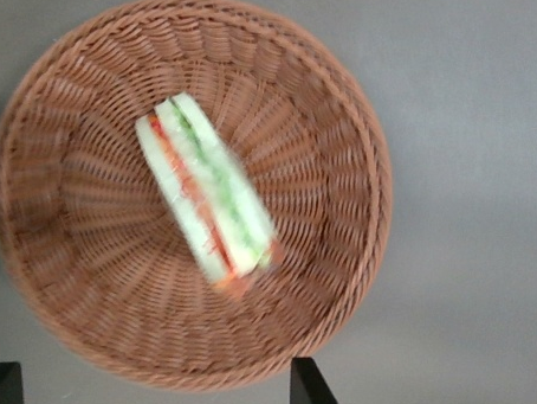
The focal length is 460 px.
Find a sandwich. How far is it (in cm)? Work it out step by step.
Location: (207, 186)
Opposite edges: (171, 210), (242, 173)
Apparent size = √((242 − 171)² + (210 − 173)²) = 80 px
Physical size ≈ 5.1 cm
Distance from the camera = focal length × physical size ÷ apparent size = 460 × 5.1 ÷ 80 = 29.3 cm
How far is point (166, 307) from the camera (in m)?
0.396
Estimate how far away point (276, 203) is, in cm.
36.8
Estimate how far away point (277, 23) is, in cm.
30.3
